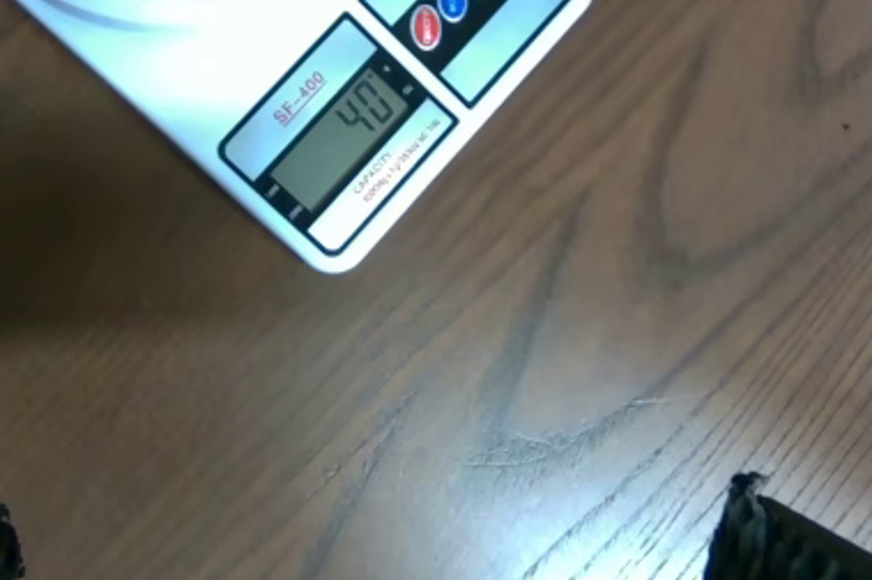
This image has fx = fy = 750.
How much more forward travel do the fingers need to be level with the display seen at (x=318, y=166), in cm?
Approximately 17.8 cm
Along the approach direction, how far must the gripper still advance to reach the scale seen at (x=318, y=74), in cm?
Approximately 19.3 cm
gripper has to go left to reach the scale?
Yep
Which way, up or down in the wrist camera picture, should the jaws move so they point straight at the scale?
Up
